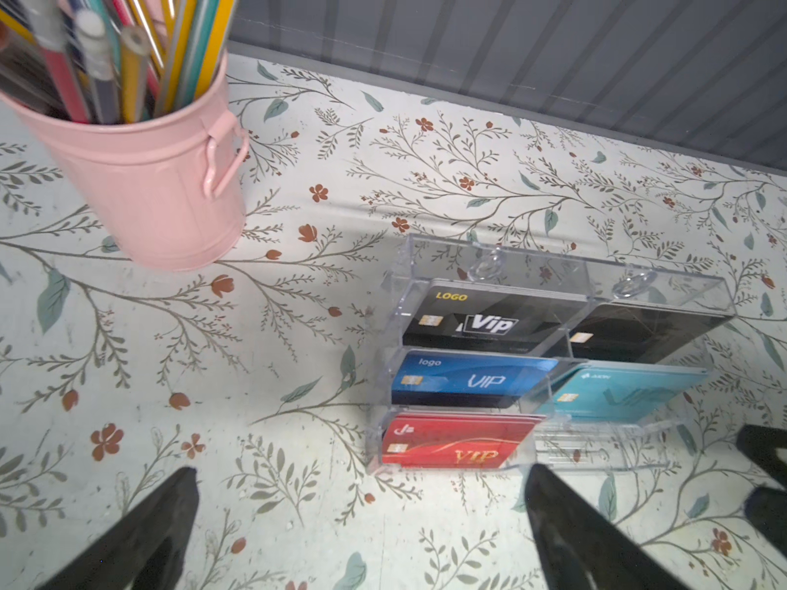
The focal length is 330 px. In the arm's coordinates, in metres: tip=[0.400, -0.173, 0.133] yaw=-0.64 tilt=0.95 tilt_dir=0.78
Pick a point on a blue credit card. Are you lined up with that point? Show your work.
Blue credit card: pixel (508, 375)
Going straight down, the gripper lands at: (314, 480)
Offset right in the image ~ 0.100 m
Offset up in the image ~ 0.048 m
Image right, in the arm's axes = (cos(yaw), sin(yaw)) = (cos(-0.64), sin(-0.64)) = (0.802, -0.597)
Image up, in the arm's axes = (-sin(yaw), cos(yaw)) = (0.597, 0.802)
Move = offset right * image right + offset up * image up = 0.100 * (0.802, -0.597) + 0.048 * (0.597, 0.802) = (0.109, -0.021) m
New position = tip + move = (0.400, -0.173) + (0.109, -0.021) = (0.509, -0.194) m
Distance to move = sqrt(0.109**2 + (-0.021)**2) = 0.111 m
Lined up (within 0.02 m)? 0.111 >= 0.02, so no
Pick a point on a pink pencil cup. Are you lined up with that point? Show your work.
Pink pencil cup: pixel (154, 173)
Going straight down, the gripper lands at: (314, 480)
Offset right in the image ~ -0.090 m
Offset up in the image ~ 0.121 m
Image right, in the arm's axes = (cos(yaw), sin(yaw)) = (cos(-0.64), sin(-0.64)) = (0.802, -0.597)
Image up, in the arm's axes = (-sin(yaw), cos(yaw)) = (0.597, 0.802)
Move = offset right * image right + offset up * image up = -0.090 * (0.802, -0.597) + 0.121 * (0.597, 0.802) = (0.000, 0.151) m
New position = tip + move = (0.400, -0.173) + (0.000, 0.151) = (0.400, -0.022) m
Distance to move = sqrt(0.000**2 + 0.151**2) = 0.151 m
Lined up (within 0.02 m)? 0.151 >= 0.02, so no
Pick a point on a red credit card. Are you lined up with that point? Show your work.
Red credit card: pixel (445, 441)
Going straight down, the gripper lands at: (314, 480)
Offset right in the image ~ 0.069 m
Offset up in the image ~ 0.018 m
Image right, in the arm's axes = (cos(yaw), sin(yaw)) = (cos(-0.64), sin(-0.64)) = (0.802, -0.597)
Image up, in the arm's axes = (-sin(yaw), cos(yaw)) = (0.597, 0.802)
Move = offset right * image right + offset up * image up = 0.069 * (0.802, -0.597) + 0.018 * (0.597, 0.802) = (0.066, -0.027) m
New position = tip + move = (0.400, -0.173) + (0.066, -0.027) = (0.466, -0.200) m
Distance to move = sqrt(0.066**2 + (-0.027)**2) = 0.071 m
Lined up (within 0.02 m)? 0.071 >= 0.02, so no
